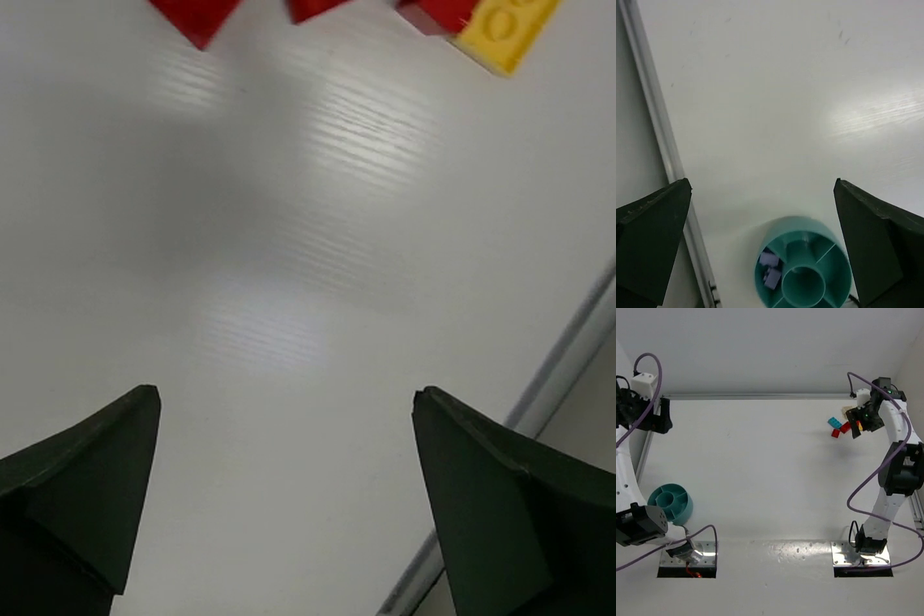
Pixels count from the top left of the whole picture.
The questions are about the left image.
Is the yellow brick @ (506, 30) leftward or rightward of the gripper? right
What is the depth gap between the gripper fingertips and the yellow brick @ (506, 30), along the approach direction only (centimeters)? 15.8cm
